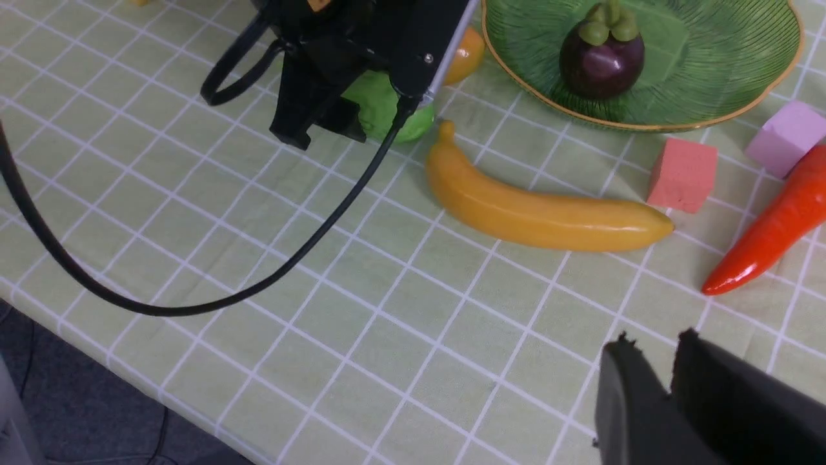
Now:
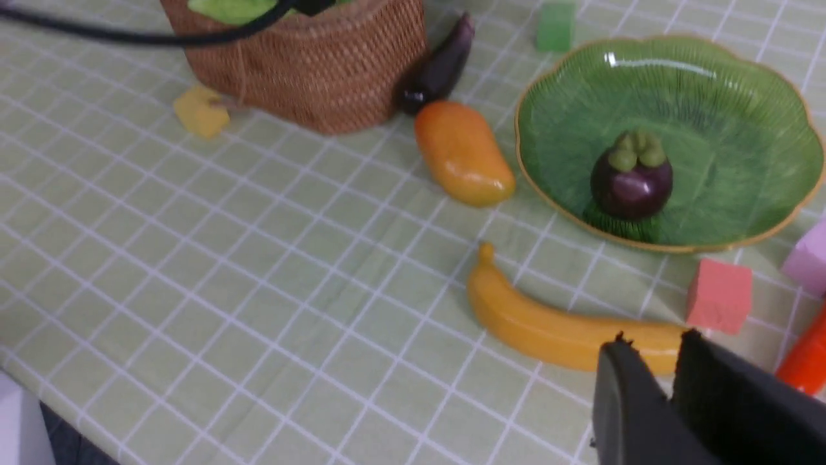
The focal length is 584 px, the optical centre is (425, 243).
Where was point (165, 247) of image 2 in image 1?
[98, 119]
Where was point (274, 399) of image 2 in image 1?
[221, 276]
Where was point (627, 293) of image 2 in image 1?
[589, 173]
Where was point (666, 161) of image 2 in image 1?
[638, 37]
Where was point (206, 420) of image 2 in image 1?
[150, 294]
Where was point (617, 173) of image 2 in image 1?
[587, 48]
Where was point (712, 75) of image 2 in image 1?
out of view
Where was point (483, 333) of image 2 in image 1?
[441, 212]
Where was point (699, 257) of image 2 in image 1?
[665, 137]
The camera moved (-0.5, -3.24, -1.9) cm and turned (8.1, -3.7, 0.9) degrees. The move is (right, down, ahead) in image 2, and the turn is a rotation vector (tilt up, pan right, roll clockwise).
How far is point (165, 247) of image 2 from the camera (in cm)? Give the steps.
Match in image 1: (98, 119)
Lens distortion: small
With the camera's turn undone = (98, 119) rotated by (-8.1, 3.7, -0.9) degrees = (150, 211)
Parallax in y = 211 - 247 = -36 px
Pixels from centre = 211 - 243 = -32 px
Depth = (focal length × move down - pixels from centre × move ahead) / parallax = (584 × (-3.24) - (-32) × (-1.9)) / (-36) = (-1892.16 - 60.8) / (-36) = -1952.96 / (-36) = 54.2 cm
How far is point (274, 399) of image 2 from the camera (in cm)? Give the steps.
Match in image 1: (221, 276)
Lens distortion: small
With the camera's turn undone = (221, 276) rotated by (-8.1, 3.7, -0.9) degrees = (260, 361)
Parallax in y = 361 - 399 = -38 px
Pixels from centre = 361 - 243 = 118 px
Depth = (focal length × move down - pixels from centre × move ahead) / parallax = (584 × (-3.24) - 118 × (-1.9)) / (-38) = (-1892.16 - (-224.2)) / (-38) = -1667.96 / (-38) = 43.9 cm
